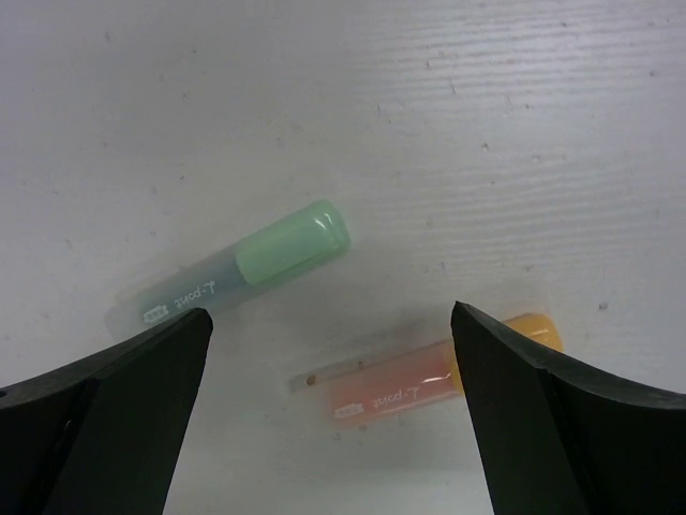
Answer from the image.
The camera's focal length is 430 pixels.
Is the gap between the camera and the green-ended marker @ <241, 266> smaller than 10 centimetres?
No.
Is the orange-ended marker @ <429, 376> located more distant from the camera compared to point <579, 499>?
Yes.
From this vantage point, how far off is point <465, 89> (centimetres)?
Around 16.3 centimetres.
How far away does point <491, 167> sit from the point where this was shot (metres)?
I'd say 0.168 metres.
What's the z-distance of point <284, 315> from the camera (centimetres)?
It's 18.9 centimetres away.
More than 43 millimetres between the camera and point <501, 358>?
Yes.
